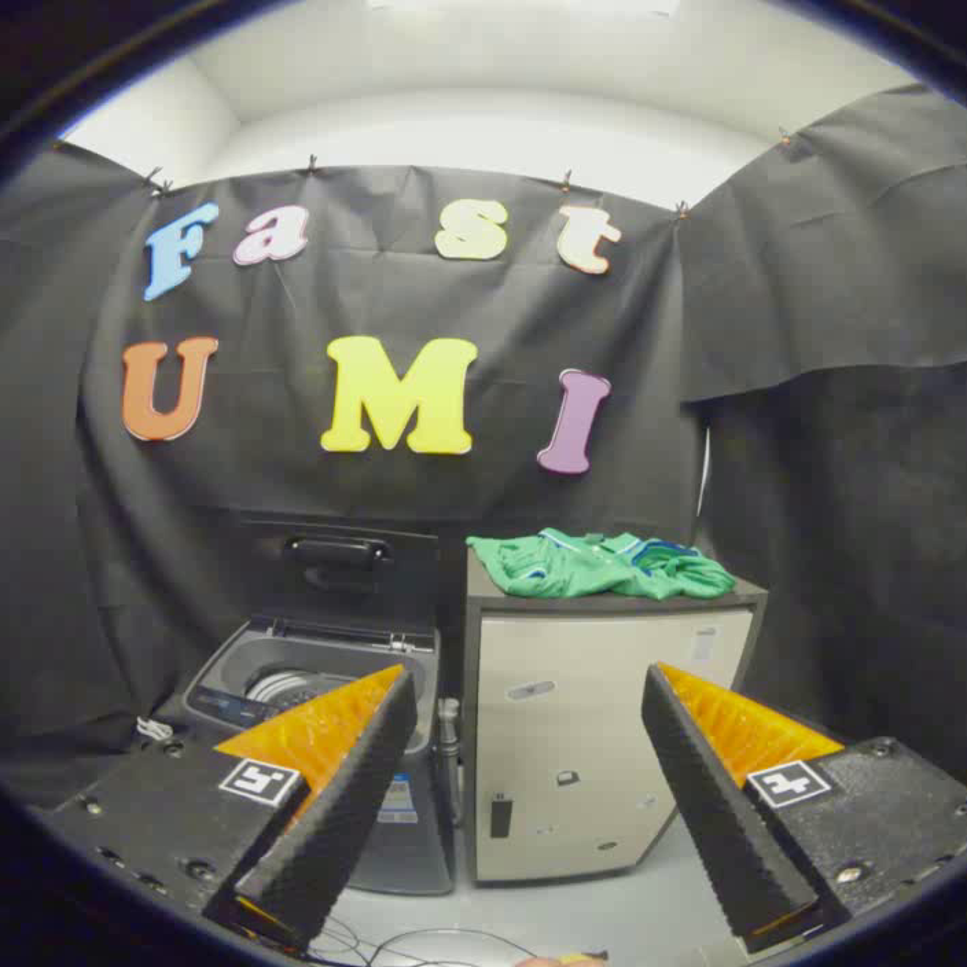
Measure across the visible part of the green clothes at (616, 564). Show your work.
True size ≈ 32.8 cm
Endpoints: (479, 561), (721, 567)
Size in the image = sqrt((721 - 479)^2 + (567 - 561)^2) = 242 px
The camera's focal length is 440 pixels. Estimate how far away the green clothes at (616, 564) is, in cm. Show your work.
Distance from the camera = focal length * true size / size in the image = 440 * 32.8 / 242 = 59.6 cm
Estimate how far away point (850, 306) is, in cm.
54.6
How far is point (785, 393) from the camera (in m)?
0.812
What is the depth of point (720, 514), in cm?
104.3
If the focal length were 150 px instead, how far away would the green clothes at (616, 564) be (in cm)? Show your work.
Distance from the camera = focal length * true size / size in the image = 150 * 32.8 / 242 = 20.3 cm
